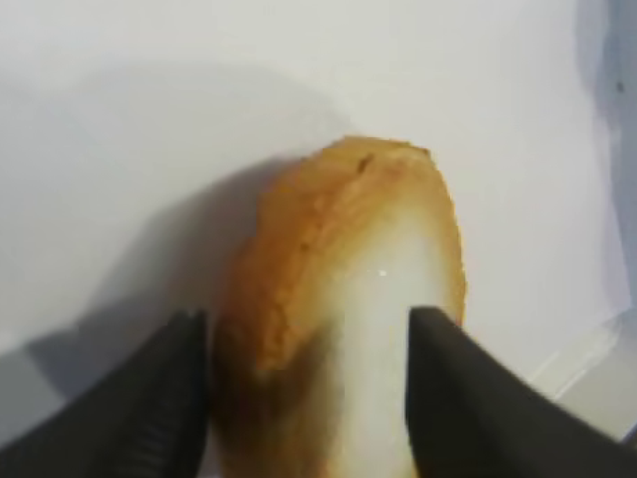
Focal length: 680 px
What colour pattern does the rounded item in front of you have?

pale with golden-brown areas

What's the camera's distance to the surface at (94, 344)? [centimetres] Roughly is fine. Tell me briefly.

Estimated at 14 cm.

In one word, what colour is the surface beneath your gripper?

white

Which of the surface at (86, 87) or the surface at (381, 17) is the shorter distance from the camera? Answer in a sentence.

It's the surface at (86, 87).

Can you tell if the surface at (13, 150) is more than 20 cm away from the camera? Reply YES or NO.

NO.

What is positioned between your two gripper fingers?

a bun-like piece of bread

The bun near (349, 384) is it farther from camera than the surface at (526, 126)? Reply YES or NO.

NO.

